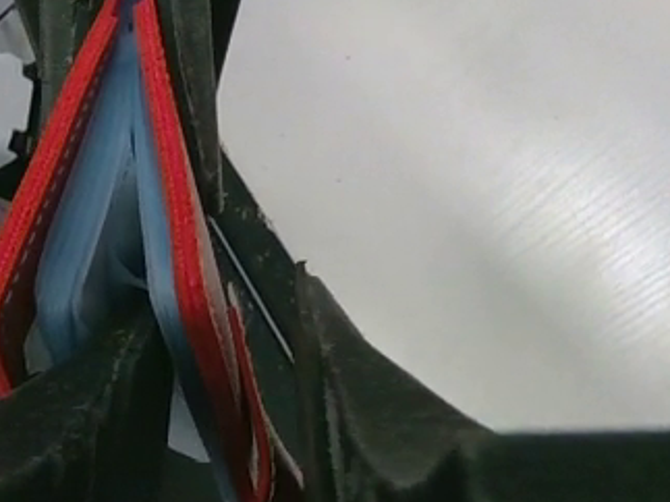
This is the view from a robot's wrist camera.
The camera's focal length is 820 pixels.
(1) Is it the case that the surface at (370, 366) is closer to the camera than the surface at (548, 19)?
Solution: Yep.
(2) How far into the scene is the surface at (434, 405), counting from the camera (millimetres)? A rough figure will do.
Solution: About 90 mm.
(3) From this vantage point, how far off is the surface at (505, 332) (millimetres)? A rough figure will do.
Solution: About 455 mm.
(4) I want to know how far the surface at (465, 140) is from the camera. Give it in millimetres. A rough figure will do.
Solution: Depth: 500 mm.
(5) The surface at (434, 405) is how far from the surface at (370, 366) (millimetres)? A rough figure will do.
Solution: It comes to 14 mm.
